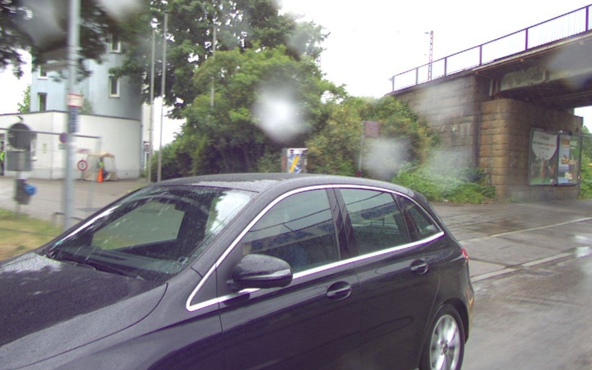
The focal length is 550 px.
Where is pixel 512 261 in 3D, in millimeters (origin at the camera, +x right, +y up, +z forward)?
(3824, -1343, 10812)

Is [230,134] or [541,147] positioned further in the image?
[541,147]

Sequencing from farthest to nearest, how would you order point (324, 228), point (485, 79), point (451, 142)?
point (451, 142), point (485, 79), point (324, 228)

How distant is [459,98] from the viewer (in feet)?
98.1

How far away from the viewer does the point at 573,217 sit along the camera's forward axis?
20145 millimetres

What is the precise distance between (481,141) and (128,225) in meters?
26.9

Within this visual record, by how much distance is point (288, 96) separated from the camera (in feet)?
62.8

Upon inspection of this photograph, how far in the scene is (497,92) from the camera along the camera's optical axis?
28322 mm

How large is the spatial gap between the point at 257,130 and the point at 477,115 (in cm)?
1311

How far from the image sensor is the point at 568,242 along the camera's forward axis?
1420 cm

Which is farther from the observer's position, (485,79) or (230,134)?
(485,79)

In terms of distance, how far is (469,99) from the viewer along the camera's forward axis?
29.1 metres

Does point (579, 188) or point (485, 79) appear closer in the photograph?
point (485, 79)

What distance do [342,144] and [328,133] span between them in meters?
0.58

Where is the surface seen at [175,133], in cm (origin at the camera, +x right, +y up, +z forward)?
(-640, 262, 2827)

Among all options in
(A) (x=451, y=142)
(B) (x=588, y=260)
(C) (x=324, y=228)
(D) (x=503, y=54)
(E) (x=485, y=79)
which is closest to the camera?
(C) (x=324, y=228)

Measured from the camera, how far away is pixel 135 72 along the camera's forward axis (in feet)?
114

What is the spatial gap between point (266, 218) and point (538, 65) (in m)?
25.8

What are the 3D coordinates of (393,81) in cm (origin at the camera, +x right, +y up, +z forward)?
(610, 651, 3714)

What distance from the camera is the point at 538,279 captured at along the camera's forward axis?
921cm

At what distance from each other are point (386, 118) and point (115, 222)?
61.0 feet

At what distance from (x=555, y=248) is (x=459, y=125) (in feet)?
57.9

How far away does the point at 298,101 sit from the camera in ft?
62.7
